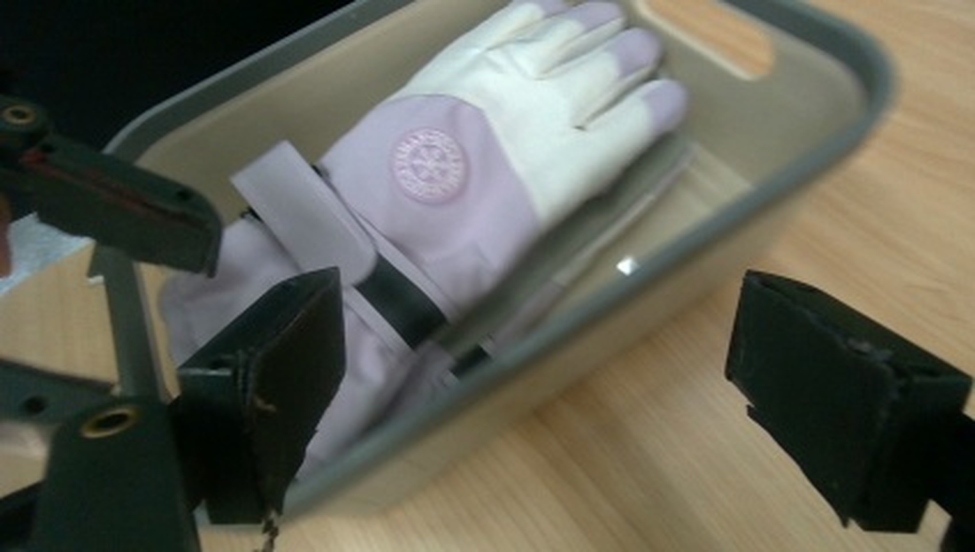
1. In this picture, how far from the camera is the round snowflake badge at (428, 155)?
191 mm
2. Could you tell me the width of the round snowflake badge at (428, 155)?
27 mm
